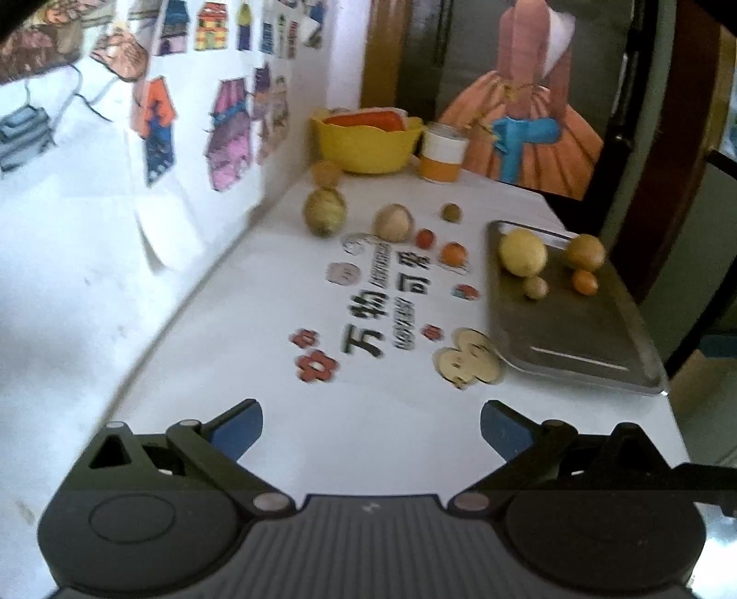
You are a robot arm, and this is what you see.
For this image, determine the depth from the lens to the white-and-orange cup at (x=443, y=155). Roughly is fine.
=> around 553 millimetres
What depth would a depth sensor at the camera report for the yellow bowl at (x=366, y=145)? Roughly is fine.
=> around 508 millimetres
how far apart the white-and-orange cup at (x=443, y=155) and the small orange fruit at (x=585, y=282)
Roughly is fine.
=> around 343 millimetres
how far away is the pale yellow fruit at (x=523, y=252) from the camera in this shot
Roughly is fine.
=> around 357 millimetres
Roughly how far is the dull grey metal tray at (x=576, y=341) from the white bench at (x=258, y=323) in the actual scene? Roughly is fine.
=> around 308 millimetres
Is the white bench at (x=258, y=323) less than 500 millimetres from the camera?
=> yes
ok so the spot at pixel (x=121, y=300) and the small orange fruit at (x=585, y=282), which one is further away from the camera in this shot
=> the small orange fruit at (x=585, y=282)
